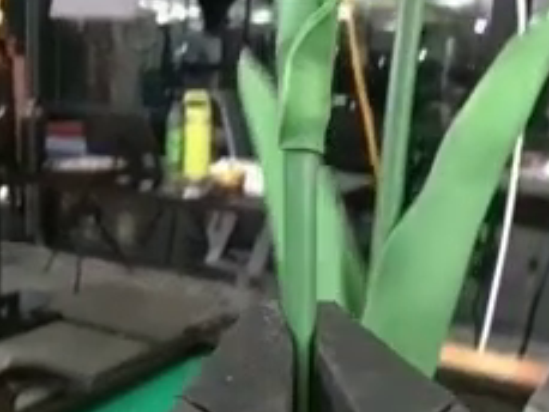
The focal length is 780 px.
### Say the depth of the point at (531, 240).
The range from the camera to the point at (531, 240) is 0.89 metres.

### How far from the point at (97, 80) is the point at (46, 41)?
The distance from the point at (46, 41) to the point at (97, 80) is 0.32 metres.

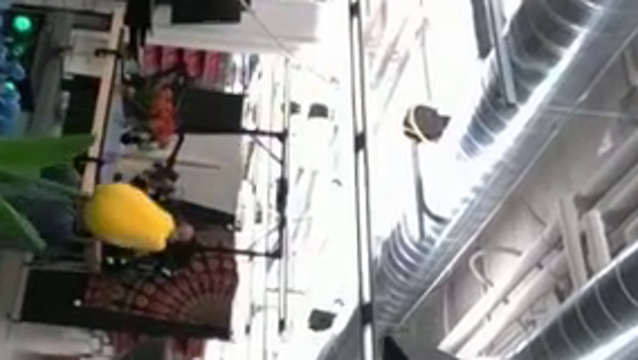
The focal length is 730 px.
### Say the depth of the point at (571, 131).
The range from the camera to the point at (571, 131) is 3.79 metres.

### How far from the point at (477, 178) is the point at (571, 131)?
The distance from the point at (571, 131) to the point at (477, 178) is 0.51 metres.

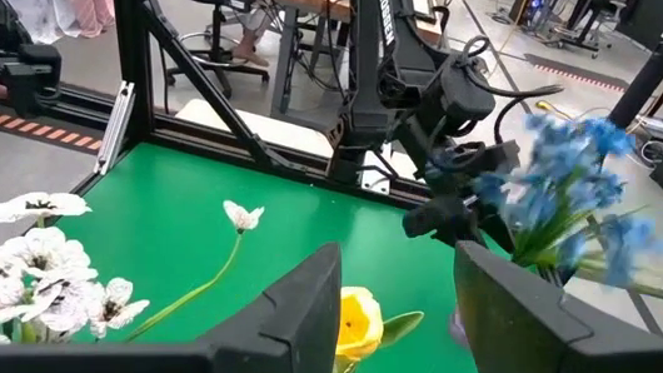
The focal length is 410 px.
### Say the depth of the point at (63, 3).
The range from the camera to the point at (63, 3) is 2.69 metres.

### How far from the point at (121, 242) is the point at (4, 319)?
The distance from the point at (4, 319) to the point at (121, 242) is 0.44 metres.

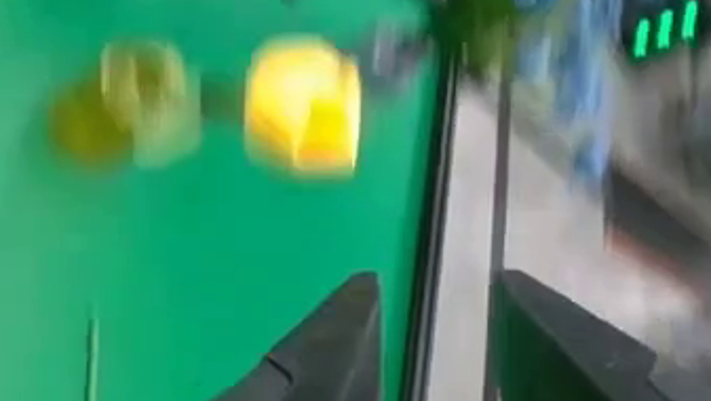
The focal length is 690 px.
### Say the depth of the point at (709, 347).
The range from the camera to the point at (709, 347) is 3.08 metres.

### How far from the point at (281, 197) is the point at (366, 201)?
The distance from the point at (366, 201) to the point at (281, 197) is 0.10 metres.

